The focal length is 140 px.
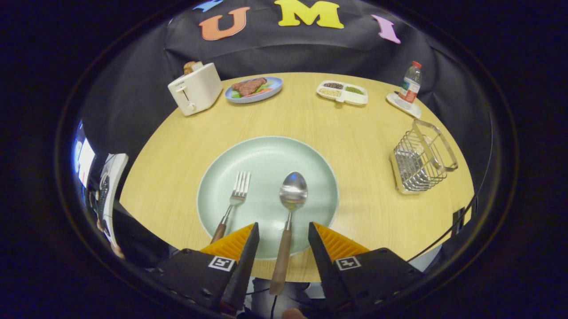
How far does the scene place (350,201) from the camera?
0.18 metres

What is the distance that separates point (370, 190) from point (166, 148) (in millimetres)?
486

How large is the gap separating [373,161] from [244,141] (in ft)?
0.75

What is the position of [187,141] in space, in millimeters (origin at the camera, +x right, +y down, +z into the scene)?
(-248, -61, 287)

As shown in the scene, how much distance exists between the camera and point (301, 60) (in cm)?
57.1

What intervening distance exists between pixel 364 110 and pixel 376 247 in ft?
1.21

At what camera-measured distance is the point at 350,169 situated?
218 mm

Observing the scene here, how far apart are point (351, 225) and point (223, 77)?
966 mm

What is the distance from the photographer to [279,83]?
0.41 meters

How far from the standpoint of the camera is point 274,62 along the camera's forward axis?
0.58m

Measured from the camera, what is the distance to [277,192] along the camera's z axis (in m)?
0.19

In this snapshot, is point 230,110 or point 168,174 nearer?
point 168,174

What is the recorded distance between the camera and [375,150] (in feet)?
0.79

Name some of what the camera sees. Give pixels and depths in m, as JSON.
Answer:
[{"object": "wooden bench", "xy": [177, 155], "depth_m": 0.263}, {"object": "single pale green plate", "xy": [310, 155], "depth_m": 0.206}]

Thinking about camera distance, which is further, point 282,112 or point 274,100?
point 274,100

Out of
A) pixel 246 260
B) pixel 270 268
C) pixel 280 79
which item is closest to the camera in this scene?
pixel 246 260

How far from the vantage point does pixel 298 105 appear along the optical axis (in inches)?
13.56

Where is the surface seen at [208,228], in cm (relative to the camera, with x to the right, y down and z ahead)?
(-10.5, 9.9, 14.8)
